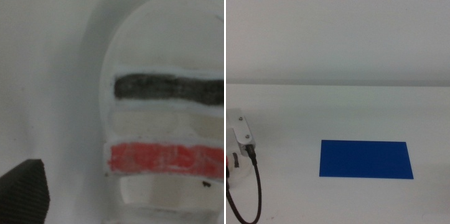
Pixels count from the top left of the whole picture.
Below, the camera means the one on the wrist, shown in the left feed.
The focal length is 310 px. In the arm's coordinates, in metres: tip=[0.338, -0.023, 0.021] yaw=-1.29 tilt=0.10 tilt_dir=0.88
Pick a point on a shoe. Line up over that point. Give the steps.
Shoe: at (174, 115)
Spot straight below the gripper: (165, 177)
Offset right in the image ≈ 0.004 m
Offset up in the image ≈ 0.030 m
Image right, in the arm's axes = (cos(yaw), sin(yaw)) = (cos(-1.29), sin(-1.29)) = (0.277, -0.961)
Image up, in the arm's axes = (-sin(yaw), cos(yaw)) = (0.961, 0.277)
Move = offset right × image right + offset up × image up = 0.004 × (0.277, -0.961) + 0.030 × (0.961, 0.277) = (0.030, 0.004) m
Goal = tip + move = (0.338, -0.023) + (0.030, 0.004) = (0.368, -0.019) m
Length of the move = √(0.030² + 0.004²) = 0.030 m
Lined up to begin with (within 0.02 m)? 0.030 ≥ 0.02, so no
